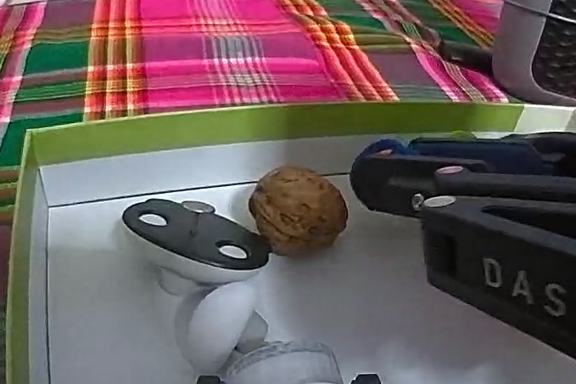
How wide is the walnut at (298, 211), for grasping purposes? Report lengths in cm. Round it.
3cm

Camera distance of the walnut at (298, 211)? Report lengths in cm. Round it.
16cm

